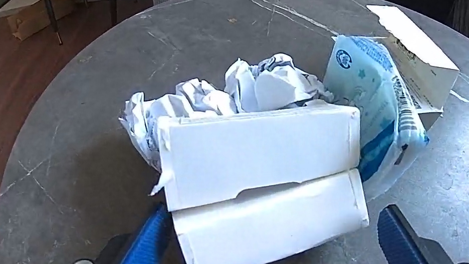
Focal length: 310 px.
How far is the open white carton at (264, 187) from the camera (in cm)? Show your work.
Physical span ~ 5.3 cm
Endpoints: (256, 112), (272, 261)
Span in the image = sqrt((272 - 256)**2 + (261 - 112)**2) = 150 px
Depth = focal length * physical span / span in the image = 310 * 5.3 / 150 = 11.0 cm
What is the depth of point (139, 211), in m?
0.130
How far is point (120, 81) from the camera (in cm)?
19.3
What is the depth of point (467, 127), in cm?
20.0
